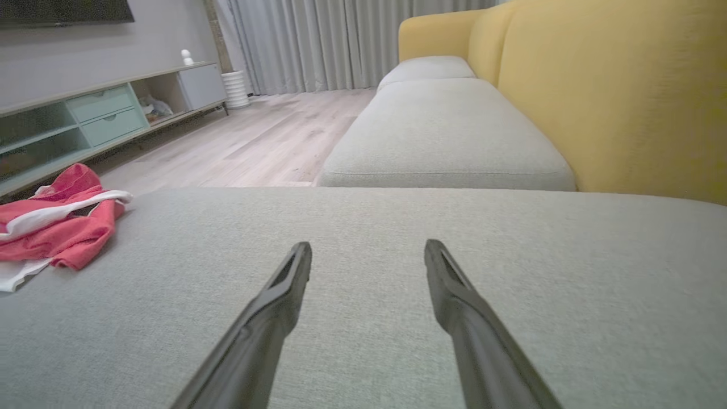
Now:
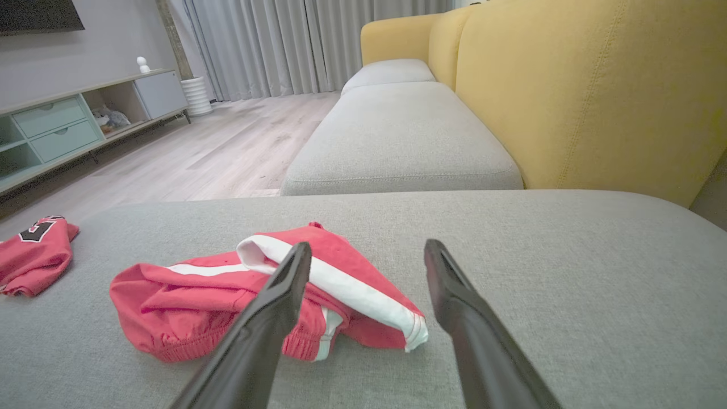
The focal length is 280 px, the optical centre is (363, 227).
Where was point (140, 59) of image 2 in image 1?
[184, 52]
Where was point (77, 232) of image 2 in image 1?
[123, 211]
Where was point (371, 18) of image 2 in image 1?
[410, 15]
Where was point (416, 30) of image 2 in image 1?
[456, 26]
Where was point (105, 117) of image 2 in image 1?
[150, 106]
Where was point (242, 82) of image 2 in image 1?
[278, 77]
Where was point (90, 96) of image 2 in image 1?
[137, 85]
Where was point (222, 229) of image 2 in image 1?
[264, 216]
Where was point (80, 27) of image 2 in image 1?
[131, 19]
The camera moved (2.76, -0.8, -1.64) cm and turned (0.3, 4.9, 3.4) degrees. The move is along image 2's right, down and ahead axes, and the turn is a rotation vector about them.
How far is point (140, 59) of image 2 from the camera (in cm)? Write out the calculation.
Same point in image 1: (184, 52)
Lens distortion: too large to triangulate
Depth by eye ≈ 237.9 cm
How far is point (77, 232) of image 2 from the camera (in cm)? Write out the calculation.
Same point in image 1: (123, 211)
Lens distortion: too large to triangulate
Depth by eye ≈ 45.6 cm
